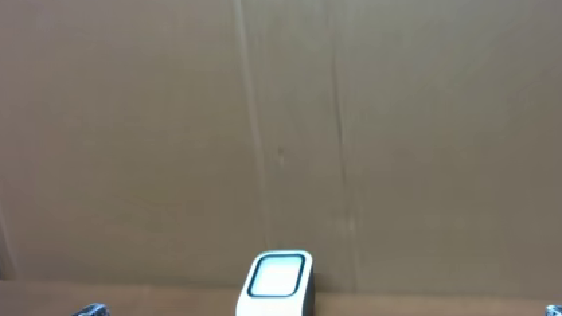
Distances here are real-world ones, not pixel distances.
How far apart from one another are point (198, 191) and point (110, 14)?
1.091 ft

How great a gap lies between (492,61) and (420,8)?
118 millimetres

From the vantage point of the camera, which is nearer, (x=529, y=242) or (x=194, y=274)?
(x=529, y=242)

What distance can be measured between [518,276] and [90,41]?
79.1cm

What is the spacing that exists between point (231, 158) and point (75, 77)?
33.9 cm

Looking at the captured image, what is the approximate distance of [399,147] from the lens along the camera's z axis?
61.7cm

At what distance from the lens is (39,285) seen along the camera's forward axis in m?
0.922

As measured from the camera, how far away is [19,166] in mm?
947

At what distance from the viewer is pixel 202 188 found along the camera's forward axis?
76.8 cm

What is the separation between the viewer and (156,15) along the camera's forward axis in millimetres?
730

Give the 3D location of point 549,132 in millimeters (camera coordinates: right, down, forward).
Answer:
(350, -34, 536)

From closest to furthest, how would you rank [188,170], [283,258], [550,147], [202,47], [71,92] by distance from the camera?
[550,147], [283,258], [202,47], [188,170], [71,92]

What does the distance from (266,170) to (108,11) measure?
0.382 meters

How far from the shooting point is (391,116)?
61.2 cm

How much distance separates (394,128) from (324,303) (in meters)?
0.286

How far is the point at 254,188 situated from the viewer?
0.725 metres

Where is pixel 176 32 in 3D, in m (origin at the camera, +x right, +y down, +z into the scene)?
(-0.165, -0.200, 0.722)

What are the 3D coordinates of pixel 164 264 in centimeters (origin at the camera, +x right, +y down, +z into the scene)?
(-21.5, 19.9, 83.2)

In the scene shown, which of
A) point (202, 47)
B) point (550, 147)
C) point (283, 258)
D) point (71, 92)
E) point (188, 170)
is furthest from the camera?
point (71, 92)

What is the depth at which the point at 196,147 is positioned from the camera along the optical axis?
754 mm

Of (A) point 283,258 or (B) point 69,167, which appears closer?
(A) point 283,258

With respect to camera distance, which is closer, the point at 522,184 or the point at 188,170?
the point at 522,184

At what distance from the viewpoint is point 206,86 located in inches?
28.38
